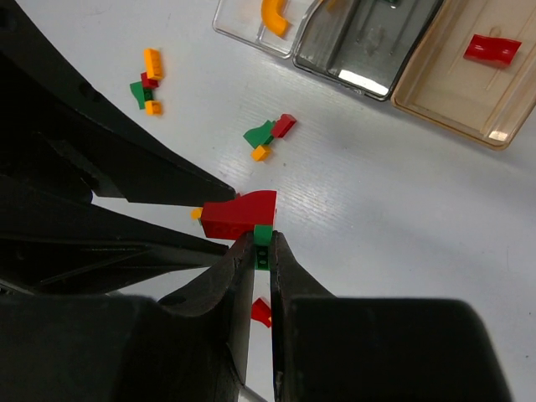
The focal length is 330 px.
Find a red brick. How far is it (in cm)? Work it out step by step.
Position in the image: (239, 213)
Edge pixels: (202, 225), (276, 208)
Size in the image = sqrt((276 - 202)**2 + (225 - 208)**2) = 76 px
Physical size ~ 3.4 cm
Distance = focal length * physical size / size in the image = 330 * 3.4 / 76 = 14.8 cm
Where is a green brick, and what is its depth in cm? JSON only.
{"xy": [263, 234], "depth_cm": 13.6}
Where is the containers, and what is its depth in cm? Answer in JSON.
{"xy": [368, 42], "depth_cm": 28.6}
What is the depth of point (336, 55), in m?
0.299
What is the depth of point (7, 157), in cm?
12.6
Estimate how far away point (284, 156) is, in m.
0.339
